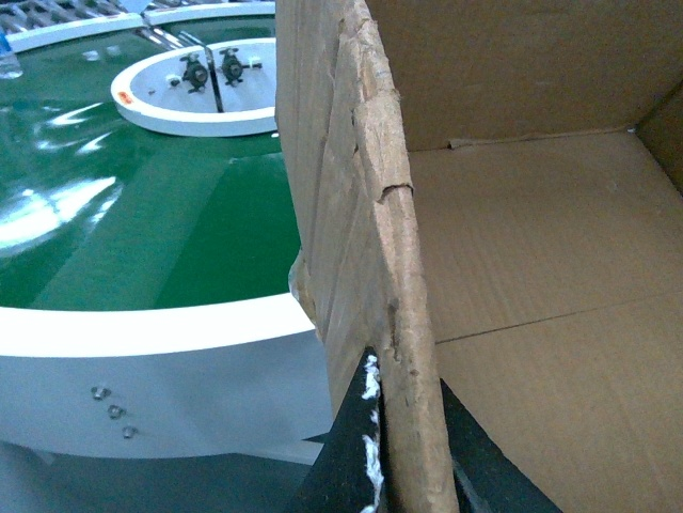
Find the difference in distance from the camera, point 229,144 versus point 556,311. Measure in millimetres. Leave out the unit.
560
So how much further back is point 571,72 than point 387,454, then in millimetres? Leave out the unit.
222
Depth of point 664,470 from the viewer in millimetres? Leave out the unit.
236
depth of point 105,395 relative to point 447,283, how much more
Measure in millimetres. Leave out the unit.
166
